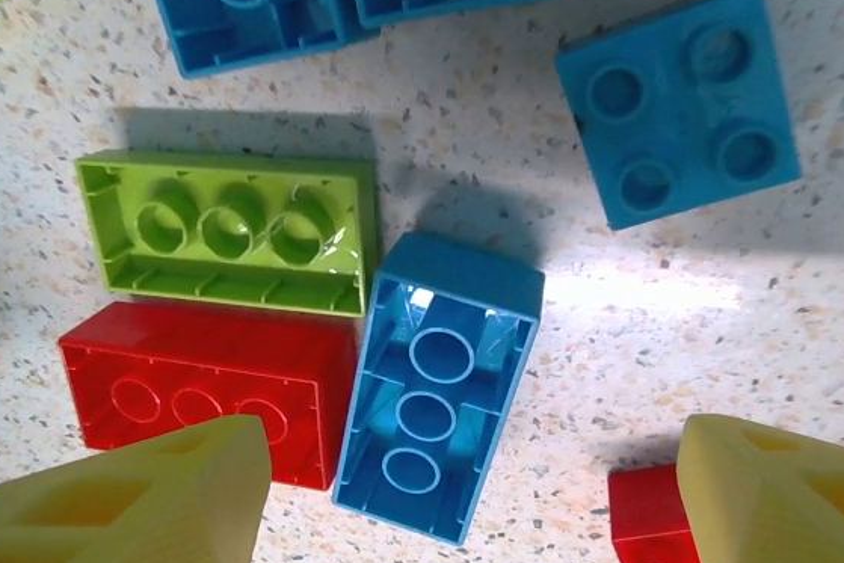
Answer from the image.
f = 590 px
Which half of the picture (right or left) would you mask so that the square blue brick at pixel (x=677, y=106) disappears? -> Right
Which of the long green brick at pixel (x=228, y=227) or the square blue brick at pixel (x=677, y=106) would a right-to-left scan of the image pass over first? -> The square blue brick
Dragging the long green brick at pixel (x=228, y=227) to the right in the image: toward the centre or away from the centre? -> Toward the centre
